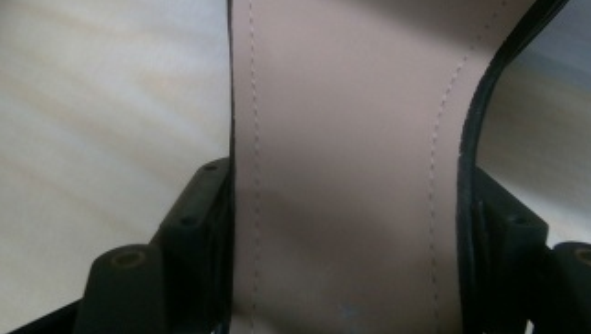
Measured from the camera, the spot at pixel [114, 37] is 16.0 cm away.
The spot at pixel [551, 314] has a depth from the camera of 6.4 cm.
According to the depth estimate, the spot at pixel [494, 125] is 13.4 cm from the camera.
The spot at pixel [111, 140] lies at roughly 15.7 cm from the camera.
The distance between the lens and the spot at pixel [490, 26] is 7.7 cm.
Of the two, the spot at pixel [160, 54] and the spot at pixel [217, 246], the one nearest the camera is the spot at pixel [217, 246].
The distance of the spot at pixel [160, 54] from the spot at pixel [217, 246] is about 10.7 cm.
